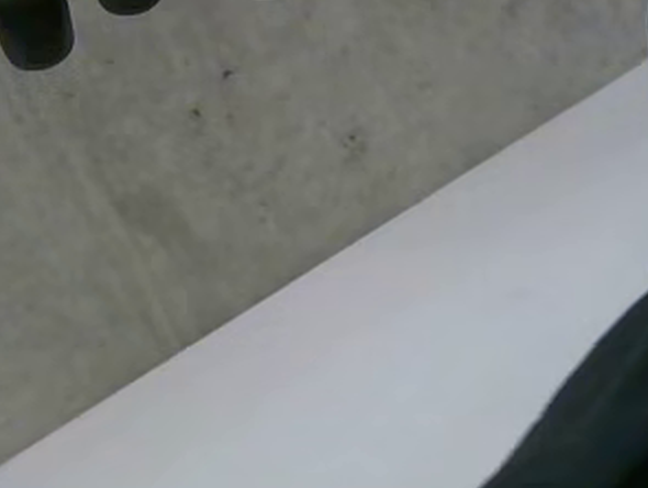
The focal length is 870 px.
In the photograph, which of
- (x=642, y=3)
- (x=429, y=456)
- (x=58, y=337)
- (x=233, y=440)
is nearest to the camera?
(x=429, y=456)

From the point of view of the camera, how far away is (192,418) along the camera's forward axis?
536mm

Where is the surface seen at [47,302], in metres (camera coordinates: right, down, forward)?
(-0.198, 0.042, 0.608)

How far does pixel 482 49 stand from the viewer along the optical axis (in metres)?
0.78

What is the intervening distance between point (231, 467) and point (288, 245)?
26.6cm

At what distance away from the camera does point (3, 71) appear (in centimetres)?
58.8

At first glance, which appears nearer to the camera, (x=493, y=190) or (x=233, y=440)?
(x=233, y=440)

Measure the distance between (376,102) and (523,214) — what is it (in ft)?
0.57

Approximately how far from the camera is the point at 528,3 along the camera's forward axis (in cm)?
80.0

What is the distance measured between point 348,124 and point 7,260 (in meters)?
0.29

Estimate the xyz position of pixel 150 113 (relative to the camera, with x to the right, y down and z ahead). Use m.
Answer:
(-0.128, -0.095, 0.639)

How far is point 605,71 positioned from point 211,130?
1.335ft

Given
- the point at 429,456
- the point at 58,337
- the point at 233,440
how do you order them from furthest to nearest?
the point at 58,337 > the point at 233,440 > the point at 429,456

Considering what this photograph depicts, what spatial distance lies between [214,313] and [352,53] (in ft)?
0.78

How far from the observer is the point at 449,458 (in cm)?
37.6

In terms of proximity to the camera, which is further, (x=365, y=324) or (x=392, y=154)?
(x=392, y=154)

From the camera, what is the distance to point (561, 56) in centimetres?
82.1

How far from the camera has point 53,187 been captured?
0.61 meters

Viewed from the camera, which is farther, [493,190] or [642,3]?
[642,3]

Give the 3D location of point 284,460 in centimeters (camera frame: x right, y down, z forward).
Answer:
(-2.1, 11.2, 44.0)

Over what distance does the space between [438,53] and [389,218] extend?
0.485 feet

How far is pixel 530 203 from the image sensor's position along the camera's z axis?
639mm

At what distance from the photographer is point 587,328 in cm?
42.7
